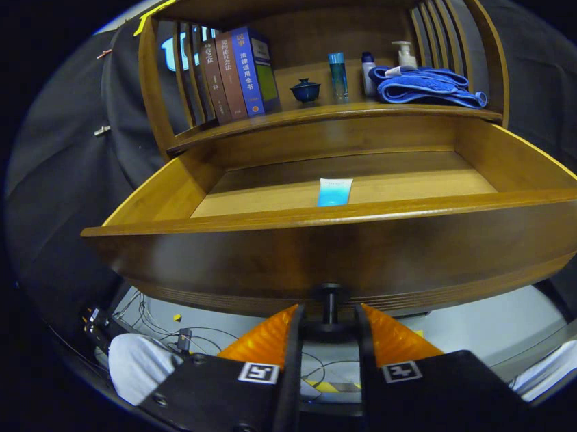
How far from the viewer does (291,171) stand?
39.5cm

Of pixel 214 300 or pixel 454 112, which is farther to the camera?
pixel 454 112

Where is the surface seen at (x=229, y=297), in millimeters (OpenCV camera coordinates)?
(-48, 72, 160)

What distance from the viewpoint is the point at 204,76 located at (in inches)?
15.84

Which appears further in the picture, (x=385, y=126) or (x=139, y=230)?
(x=385, y=126)

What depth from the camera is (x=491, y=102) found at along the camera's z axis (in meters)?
0.180

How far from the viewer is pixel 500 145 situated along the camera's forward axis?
18.2cm

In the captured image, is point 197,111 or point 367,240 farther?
point 197,111

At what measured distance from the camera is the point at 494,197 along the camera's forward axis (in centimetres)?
8.2

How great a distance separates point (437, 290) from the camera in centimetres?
12.0

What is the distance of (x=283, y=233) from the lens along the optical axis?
0.360 feet

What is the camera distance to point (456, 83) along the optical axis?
215 mm

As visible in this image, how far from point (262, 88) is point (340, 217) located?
1.536ft

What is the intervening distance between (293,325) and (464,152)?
41.9 centimetres

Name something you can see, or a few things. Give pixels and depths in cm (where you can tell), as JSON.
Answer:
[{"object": "small dark blue cup", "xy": [305, 90], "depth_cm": 42.6}, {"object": "white bottle", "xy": [369, 72]}, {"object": "blue bottle", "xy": [338, 76], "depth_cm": 41.8}, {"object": "wooden drawer", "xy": [354, 249], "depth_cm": 10.9}, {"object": "countertop", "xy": [326, 114], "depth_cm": 26.0}, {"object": "folded blue towel", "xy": [426, 87], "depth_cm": 22.9}]

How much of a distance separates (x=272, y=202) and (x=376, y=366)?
28.3 centimetres

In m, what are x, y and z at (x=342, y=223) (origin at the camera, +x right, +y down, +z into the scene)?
(0.024, 0.004, 0.100)

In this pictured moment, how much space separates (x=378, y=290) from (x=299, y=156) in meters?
0.350
